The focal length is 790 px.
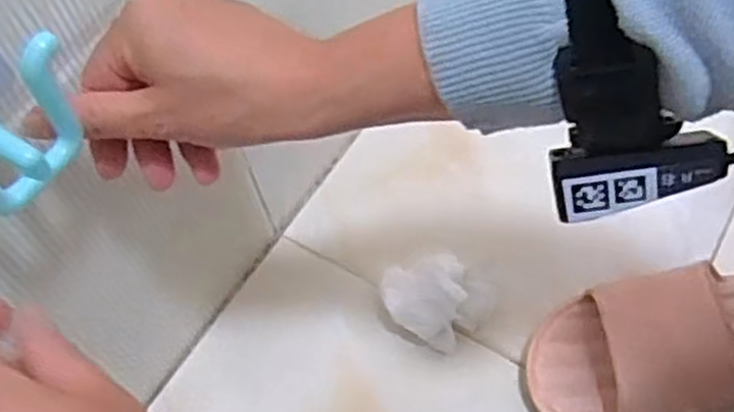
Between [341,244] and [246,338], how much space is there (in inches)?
4.23

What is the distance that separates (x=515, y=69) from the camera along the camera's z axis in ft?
0.962

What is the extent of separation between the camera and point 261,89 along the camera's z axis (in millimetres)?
325

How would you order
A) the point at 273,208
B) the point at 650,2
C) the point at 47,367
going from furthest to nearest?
1. the point at 273,208
2. the point at 47,367
3. the point at 650,2

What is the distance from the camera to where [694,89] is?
27.4cm

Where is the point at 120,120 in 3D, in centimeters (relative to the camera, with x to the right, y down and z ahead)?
(-10.4, -3.7, 34.3)

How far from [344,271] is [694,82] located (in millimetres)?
382

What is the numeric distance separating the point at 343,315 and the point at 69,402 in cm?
32.4

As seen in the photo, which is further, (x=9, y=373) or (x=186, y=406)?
(x=186, y=406)

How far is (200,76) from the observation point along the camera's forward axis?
325 millimetres

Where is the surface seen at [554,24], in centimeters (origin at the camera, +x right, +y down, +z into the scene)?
(6.8, -6.6, 28.0)

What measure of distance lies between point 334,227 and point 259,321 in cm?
9.7

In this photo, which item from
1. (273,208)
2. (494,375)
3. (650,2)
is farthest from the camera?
(273,208)

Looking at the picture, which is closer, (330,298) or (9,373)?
(9,373)

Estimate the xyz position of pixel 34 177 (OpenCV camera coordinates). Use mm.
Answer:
(-135, -12, 333)

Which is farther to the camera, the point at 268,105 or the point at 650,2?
the point at 268,105

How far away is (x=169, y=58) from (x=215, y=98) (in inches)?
0.97

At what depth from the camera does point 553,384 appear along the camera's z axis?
547mm

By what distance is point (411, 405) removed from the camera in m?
0.561

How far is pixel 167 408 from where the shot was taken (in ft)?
1.906

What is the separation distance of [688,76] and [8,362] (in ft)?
0.853

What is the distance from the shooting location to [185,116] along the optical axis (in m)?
0.338

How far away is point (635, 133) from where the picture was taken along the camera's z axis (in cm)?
31.5
